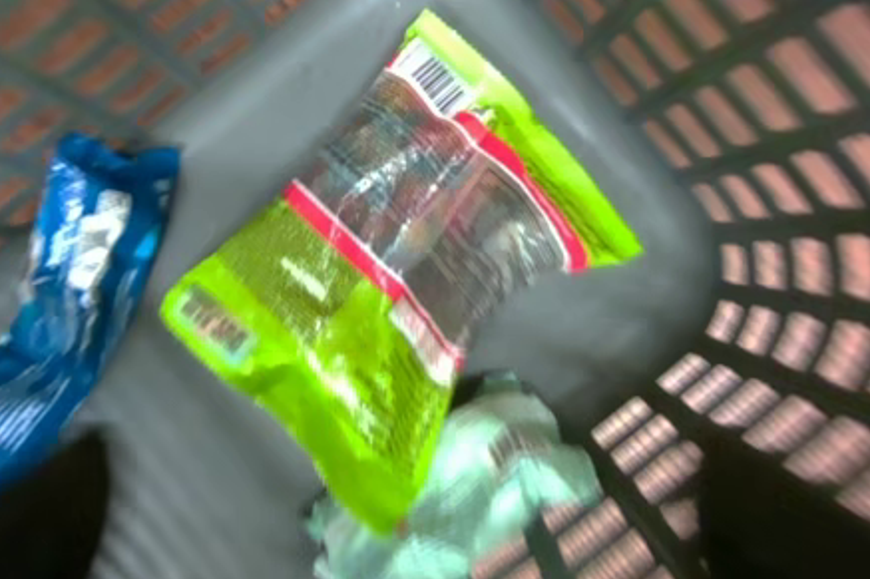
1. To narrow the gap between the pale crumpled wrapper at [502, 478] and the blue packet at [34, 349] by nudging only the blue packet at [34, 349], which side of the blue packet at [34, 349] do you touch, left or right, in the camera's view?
left
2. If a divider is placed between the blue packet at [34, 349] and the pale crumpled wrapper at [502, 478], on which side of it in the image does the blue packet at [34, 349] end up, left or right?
left
